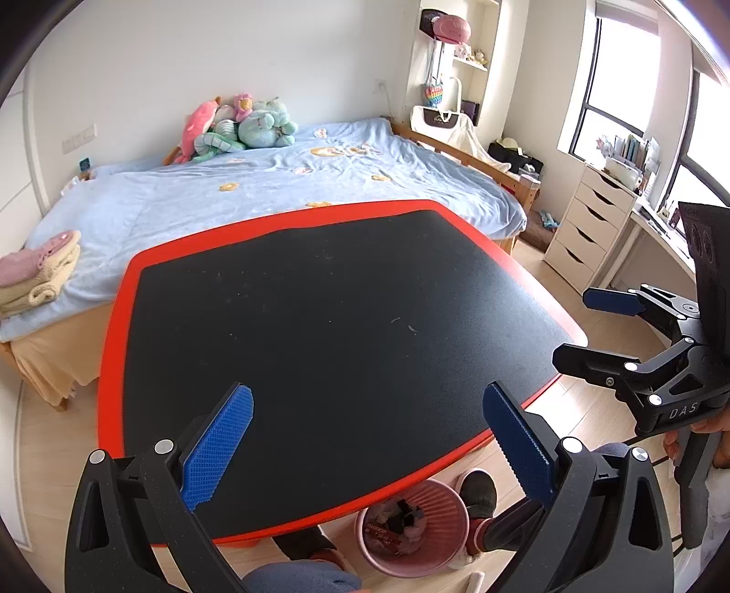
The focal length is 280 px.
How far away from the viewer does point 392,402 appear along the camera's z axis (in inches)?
11.33

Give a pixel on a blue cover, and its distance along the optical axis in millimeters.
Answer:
(274,191), 762 millimeters

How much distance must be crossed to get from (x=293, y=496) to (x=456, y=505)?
0.386 m

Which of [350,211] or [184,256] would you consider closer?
[184,256]

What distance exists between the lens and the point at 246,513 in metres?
0.185

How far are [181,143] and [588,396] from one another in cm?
213.5

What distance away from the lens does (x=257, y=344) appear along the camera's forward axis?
318 millimetres

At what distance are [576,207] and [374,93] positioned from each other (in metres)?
1.363

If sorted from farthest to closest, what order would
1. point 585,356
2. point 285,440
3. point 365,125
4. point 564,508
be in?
point 365,125 > point 285,440 > point 585,356 > point 564,508

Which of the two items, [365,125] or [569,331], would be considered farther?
[365,125]

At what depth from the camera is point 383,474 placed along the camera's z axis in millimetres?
232

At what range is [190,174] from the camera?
2.883 ft

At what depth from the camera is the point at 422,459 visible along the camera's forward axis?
0.245 meters

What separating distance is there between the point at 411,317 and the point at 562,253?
4.846ft

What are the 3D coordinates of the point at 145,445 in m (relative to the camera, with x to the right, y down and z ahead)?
(-0.239, 0.146, 0.202)

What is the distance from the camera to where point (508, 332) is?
37.5cm

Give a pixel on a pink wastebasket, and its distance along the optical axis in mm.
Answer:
(413,529), 508 mm

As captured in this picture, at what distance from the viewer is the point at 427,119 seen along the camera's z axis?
1.406 m

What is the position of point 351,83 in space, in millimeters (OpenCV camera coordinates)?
(-105, -1339, 1264)
